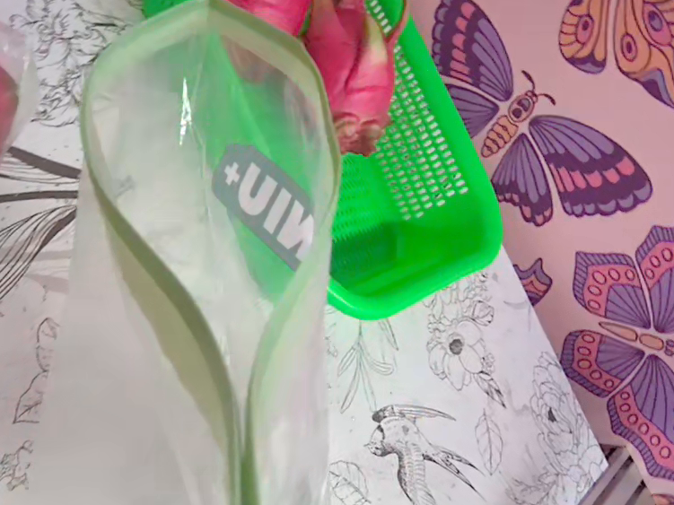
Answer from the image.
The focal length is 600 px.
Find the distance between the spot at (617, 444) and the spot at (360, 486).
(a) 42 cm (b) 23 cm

(a)

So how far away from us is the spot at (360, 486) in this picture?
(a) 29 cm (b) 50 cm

(b)

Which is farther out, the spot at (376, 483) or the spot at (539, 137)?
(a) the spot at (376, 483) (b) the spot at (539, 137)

(b)

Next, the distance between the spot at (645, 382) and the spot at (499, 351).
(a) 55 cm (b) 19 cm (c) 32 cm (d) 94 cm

(b)

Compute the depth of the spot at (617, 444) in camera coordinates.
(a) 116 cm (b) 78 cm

(b)

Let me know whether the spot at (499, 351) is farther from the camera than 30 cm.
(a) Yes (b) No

(a)

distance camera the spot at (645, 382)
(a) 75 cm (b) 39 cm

(a)

